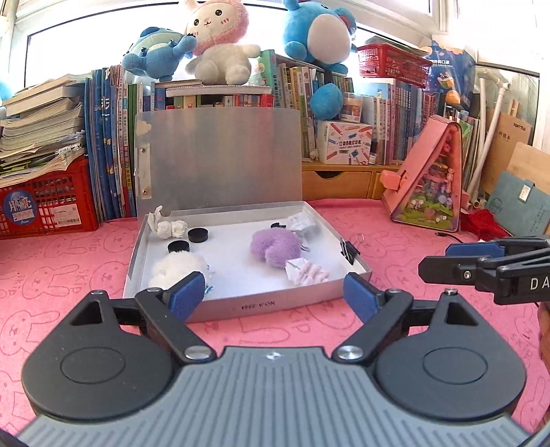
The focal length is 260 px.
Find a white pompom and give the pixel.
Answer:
[179, 268]

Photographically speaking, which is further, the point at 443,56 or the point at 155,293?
the point at 443,56

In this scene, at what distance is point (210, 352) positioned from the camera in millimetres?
58

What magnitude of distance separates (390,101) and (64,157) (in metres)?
0.680

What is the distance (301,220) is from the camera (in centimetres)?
41.8

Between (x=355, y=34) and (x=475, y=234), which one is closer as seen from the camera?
(x=475, y=234)

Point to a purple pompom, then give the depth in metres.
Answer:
[275, 242], 0.359 metres

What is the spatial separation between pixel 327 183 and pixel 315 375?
53.2cm

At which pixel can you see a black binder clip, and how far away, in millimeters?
[349, 249], 349 millimeters

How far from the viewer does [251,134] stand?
0.462 meters

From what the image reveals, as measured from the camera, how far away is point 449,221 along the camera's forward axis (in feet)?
1.605

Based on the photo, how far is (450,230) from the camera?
49.2 centimetres

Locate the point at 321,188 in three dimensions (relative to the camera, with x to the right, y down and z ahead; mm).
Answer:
(103, -61, 559)

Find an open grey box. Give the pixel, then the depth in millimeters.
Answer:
(261, 304), 268 millimeters

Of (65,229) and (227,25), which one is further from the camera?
(227,25)

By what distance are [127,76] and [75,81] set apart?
105 millimetres

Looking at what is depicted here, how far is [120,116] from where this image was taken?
1.214ft

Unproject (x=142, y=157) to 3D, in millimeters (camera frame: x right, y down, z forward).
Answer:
(-236, -104, 405)

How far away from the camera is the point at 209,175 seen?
455mm

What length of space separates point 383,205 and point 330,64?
36.6 cm

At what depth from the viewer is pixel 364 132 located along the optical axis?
0.543 meters

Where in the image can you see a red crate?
(45, 203)

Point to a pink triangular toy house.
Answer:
(430,182)
